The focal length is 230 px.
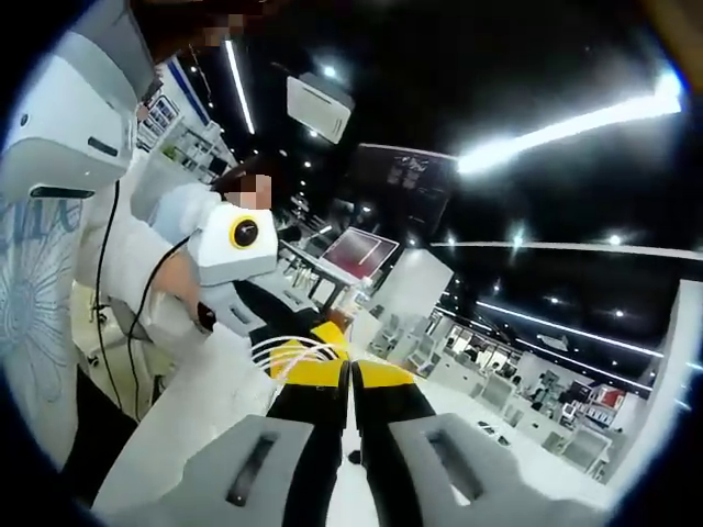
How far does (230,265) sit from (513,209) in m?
3.24

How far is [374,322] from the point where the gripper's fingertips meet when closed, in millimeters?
2289

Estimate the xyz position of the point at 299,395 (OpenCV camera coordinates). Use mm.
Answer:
(-20, 52, 78)

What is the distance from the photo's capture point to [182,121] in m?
3.56

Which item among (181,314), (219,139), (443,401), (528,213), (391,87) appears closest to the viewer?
(181,314)

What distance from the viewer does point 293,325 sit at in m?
0.16

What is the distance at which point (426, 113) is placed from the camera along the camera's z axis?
2.02m

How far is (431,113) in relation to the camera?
6.530 feet

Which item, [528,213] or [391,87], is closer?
[391,87]

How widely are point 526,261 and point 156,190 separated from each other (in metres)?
4.44

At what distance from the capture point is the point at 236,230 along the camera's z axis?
162 millimetres

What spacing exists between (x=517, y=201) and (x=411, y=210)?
2.32m

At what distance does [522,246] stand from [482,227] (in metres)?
0.74

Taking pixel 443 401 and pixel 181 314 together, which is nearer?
pixel 181 314

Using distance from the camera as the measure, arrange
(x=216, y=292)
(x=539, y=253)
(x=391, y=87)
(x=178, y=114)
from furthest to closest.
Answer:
(x=178, y=114), (x=539, y=253), (x=391, y=87), (x=216, y=292)

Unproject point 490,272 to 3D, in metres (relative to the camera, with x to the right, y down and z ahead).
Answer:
(2.915, 0.240, 4.194)

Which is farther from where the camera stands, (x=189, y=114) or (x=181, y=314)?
(x=189, y=114)

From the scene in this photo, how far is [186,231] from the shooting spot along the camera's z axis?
160 millimetres

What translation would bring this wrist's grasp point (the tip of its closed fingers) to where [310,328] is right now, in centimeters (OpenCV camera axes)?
(-3.9, -0.8, 2.8)

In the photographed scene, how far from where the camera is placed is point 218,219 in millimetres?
151

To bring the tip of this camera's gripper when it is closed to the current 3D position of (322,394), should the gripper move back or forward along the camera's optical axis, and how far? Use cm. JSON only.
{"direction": "back", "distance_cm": 4.8}

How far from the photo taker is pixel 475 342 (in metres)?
4.79

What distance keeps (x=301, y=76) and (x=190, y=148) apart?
3.75 meters

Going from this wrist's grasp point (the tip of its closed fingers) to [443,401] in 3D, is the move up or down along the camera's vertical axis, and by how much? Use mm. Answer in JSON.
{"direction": "down", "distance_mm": 423}

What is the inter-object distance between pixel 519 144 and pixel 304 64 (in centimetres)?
258.0

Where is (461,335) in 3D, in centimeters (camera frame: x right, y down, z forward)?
(268.2, 178.1, 491.4)

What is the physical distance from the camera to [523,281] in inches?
138.89
